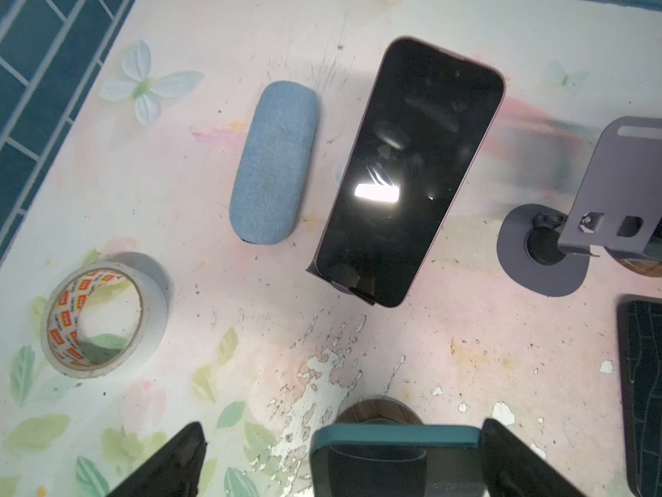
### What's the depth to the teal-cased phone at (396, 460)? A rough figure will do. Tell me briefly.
Close to 10 centimeters.

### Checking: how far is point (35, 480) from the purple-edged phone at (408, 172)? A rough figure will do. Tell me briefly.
About 37 centimeters.

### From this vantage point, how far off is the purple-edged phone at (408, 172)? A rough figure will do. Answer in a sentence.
It's about 18 centimeters away.

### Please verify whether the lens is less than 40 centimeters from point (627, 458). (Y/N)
Y.

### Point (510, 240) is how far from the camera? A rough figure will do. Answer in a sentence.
I'd say 26 centimeters.

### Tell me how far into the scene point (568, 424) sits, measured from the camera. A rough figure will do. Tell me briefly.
About 21 centimeters from the camera.

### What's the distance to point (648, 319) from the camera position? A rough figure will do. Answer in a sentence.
I'd estimate 23 centimeters.

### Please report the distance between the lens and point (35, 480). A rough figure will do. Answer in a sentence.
Its depth is about 22 centimeters.

